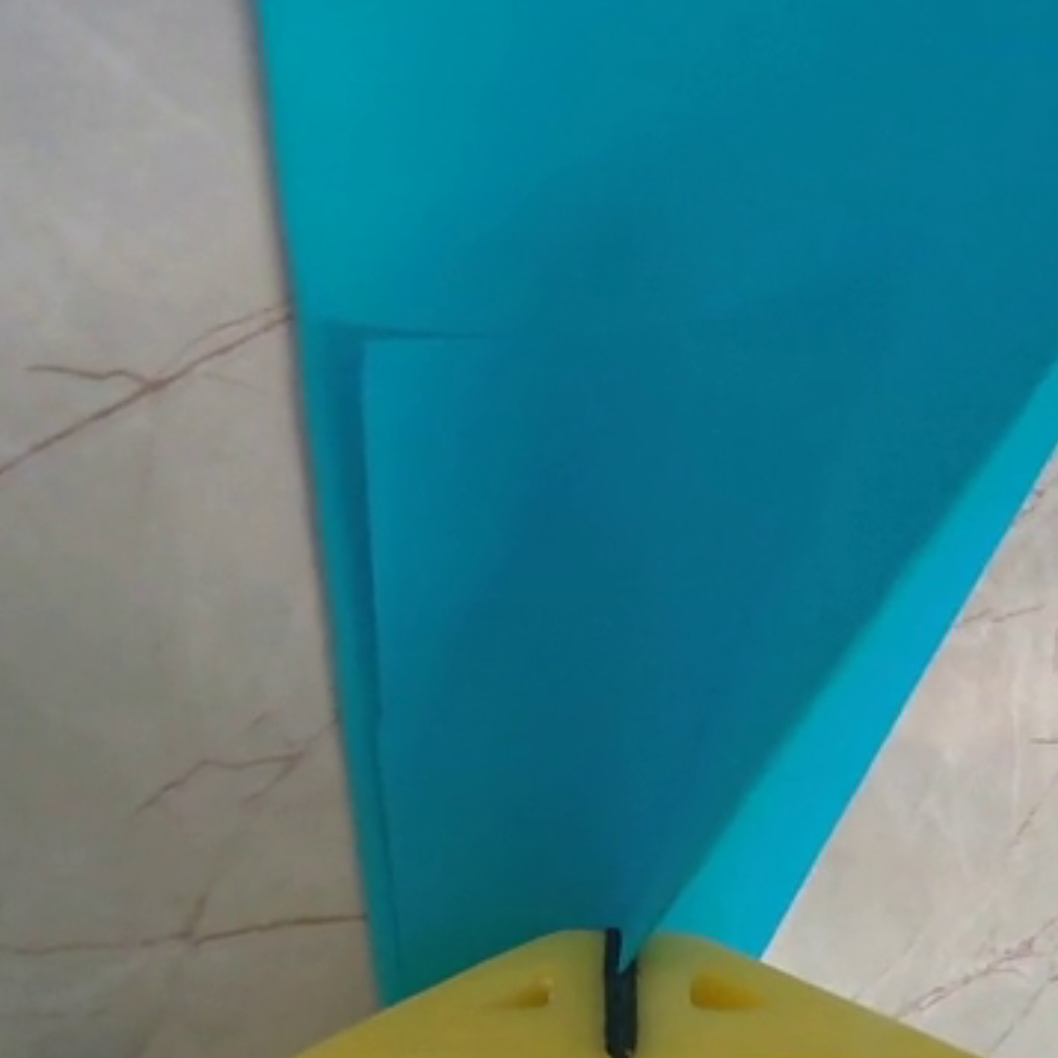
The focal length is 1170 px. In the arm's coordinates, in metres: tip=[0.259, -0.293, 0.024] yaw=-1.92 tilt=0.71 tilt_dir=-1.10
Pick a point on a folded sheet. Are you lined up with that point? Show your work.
Folded sheet: pixel (691, 380)
Going straight down, the gripper lands at: (578, 976)
Error right in the image ≈ 0.012 m
Error up in the image ≈ 0.052 m
Image right, in the arm's axes = (cos(yaw), sin(yaw)) = (cos(-1.92), sin(-1.92)) = (-0.342, -0.940)
Image up, in the arm's axes = (-sin(yaw), cos(yaw)) = (0.940, -0.342)
Move = error right × image right + error up × image up = 0.012 × (-0.342, -0.940) + 0.052 × (0.940, -0.342) = (0.045, -0.029) m
New position = tip + move = (0.259, -0.293) + (0.045, -0.029) = (0.304, -0.322) m
Distance to move = √(0.045² + (-0.029)²) = 0.054 m
Lined up (within 0.02 m)? 0.054 ≥ 0.02, so no
